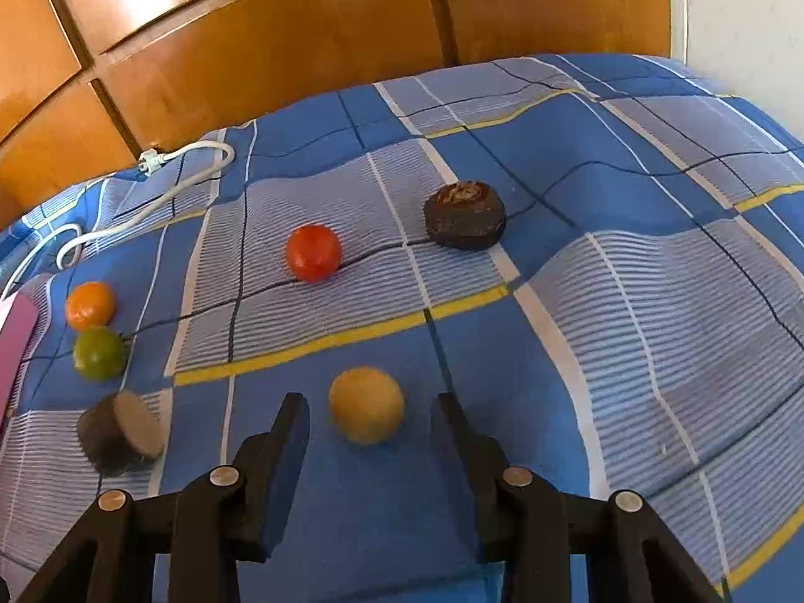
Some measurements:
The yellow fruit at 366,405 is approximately 2.6 centimeters in width.
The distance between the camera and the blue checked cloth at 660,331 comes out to 12.1 centimeters.
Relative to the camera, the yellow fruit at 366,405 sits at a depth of 12.1 centimeters.
